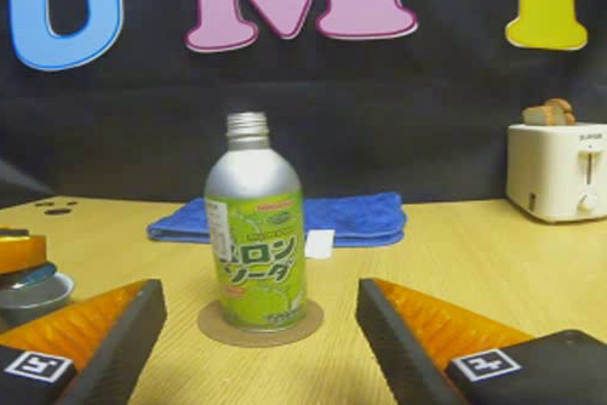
In order to be centred horizontally, the round tan coaster @ x=212, y=321 would have to be shifted to the right.
Left/right direction to push the small white toaster @ x=562, y=158 to the round tan coaster @ x=212, y=321: left.
Since the small white toaster @ x=562, y=158 won't move, the green label @ x=255, y=224 must go to the right in the image to meet it.
In distance from the camera, the small white toaster @ x=562, y=158 compared with the green label @ x=255, y=224 is farther.
In this shot, the vertical image direction of the round tan coaster @ x=212, y=321 with respect to the small white toaster @ x=562, y=158 is down.
The vertical direction in the picture that takes the round tan coaster @ x=212, y=321 to the green label @ x=255, y=224 is up.
